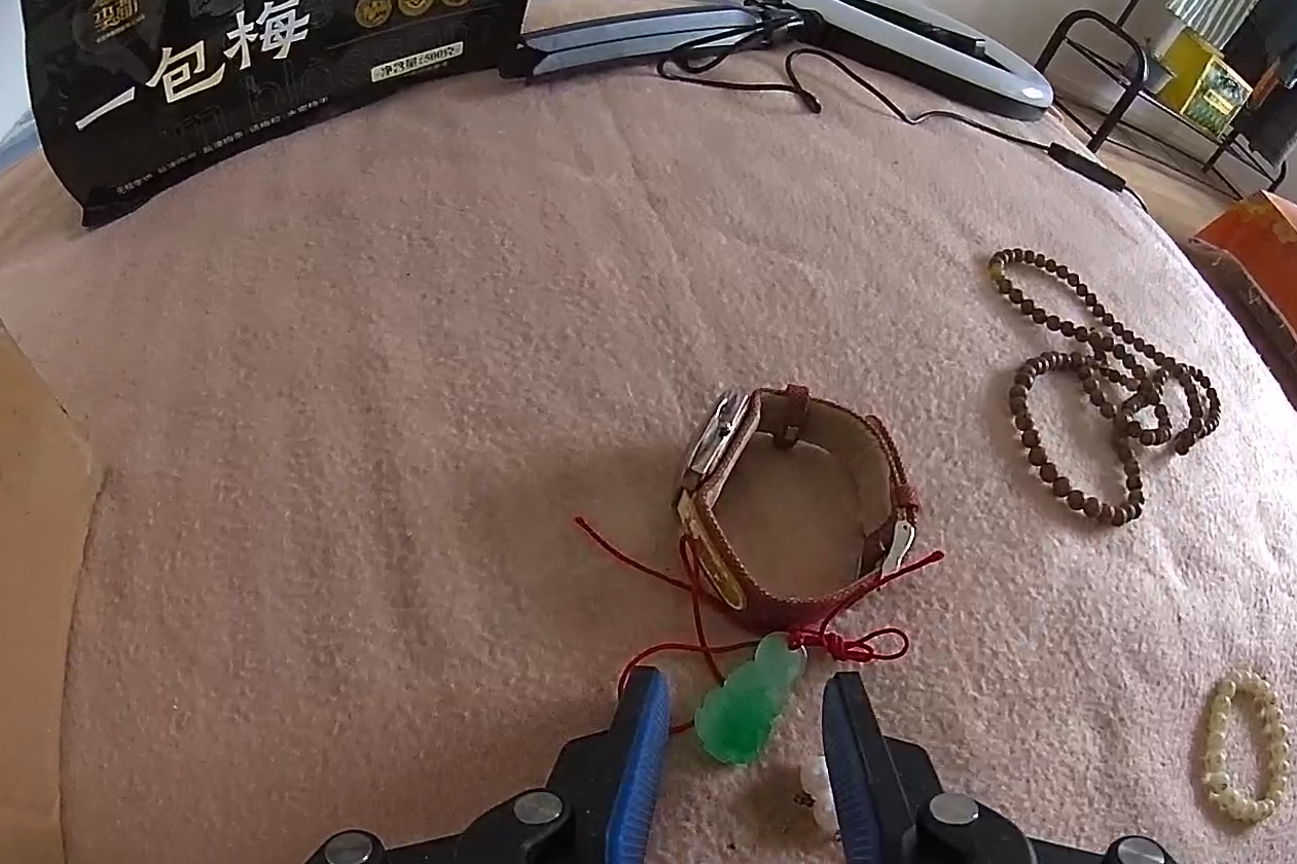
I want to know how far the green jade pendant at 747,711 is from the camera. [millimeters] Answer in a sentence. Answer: In camera coordinates, the green jade pendant at 747,711 has a depth of 128 millimeters.
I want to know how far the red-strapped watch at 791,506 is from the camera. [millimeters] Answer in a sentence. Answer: In camera coordinates, the red-strapped watch at 791,506 has a depth of 160 millimeters.
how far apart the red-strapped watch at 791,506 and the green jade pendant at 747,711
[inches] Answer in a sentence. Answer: The vector from the red-strapped watch at 791,506 to the green jade pendant at 747,711 has a length of 2.2 inches.
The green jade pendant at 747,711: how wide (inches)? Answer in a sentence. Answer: To fit around the green jade pendant at 747,711, the fingers should spread 0.6 inches.
